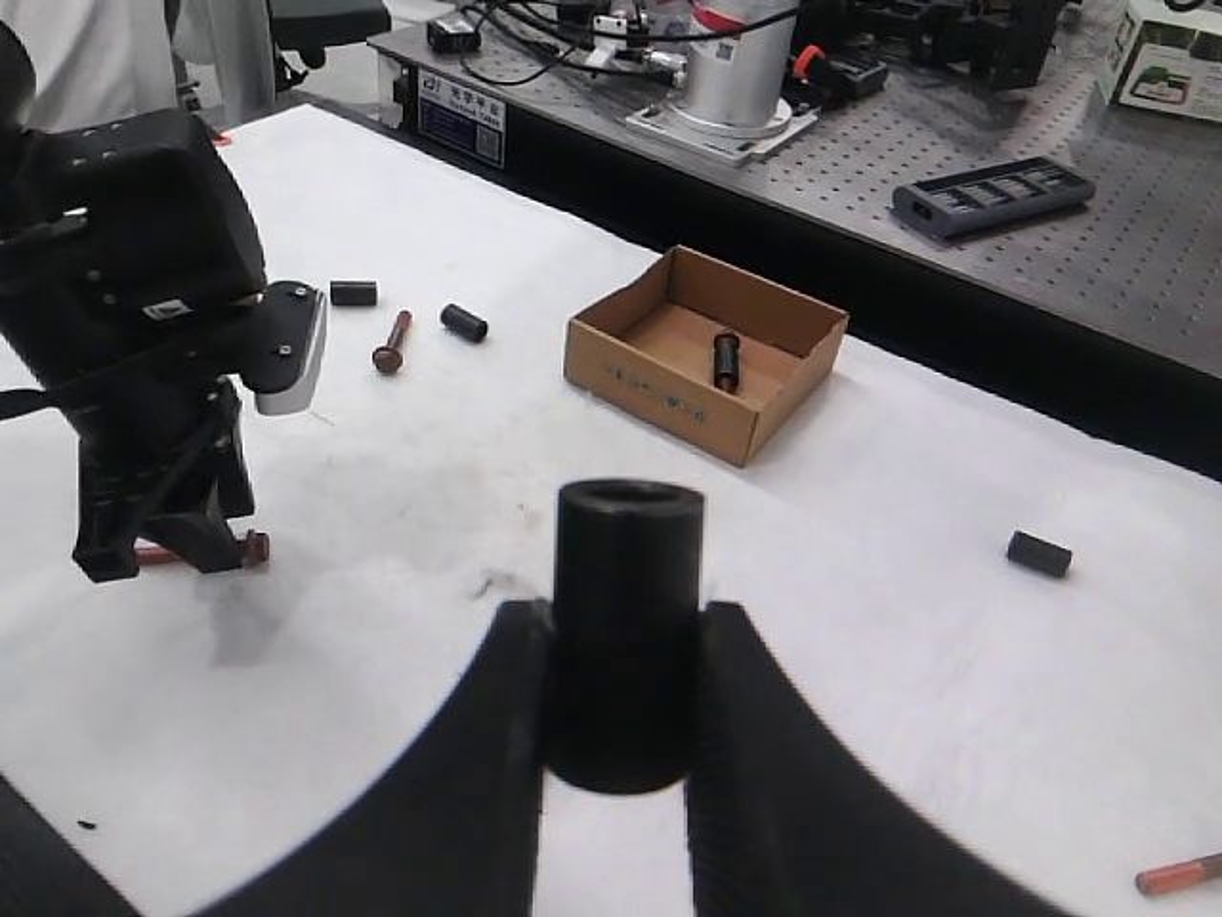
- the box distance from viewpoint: 61.1 cm.
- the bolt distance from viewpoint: 66.3 cm.
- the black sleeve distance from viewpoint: 10.7 cm.
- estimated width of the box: 16.4 cm.
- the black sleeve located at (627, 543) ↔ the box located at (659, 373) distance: 50.6 cm.
